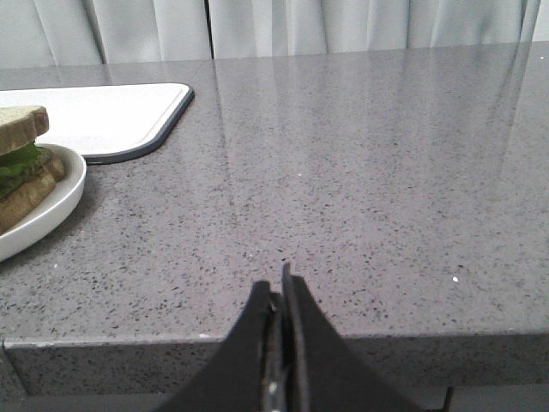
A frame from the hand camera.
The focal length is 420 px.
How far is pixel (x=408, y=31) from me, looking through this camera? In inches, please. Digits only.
29
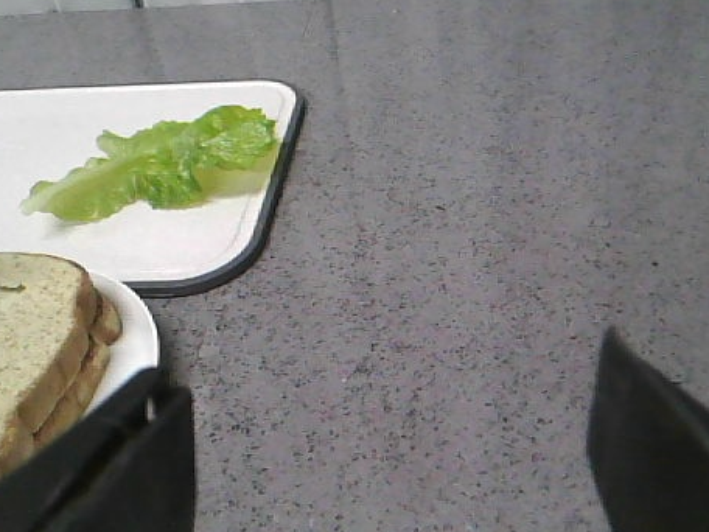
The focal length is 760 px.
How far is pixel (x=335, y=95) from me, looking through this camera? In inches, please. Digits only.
23
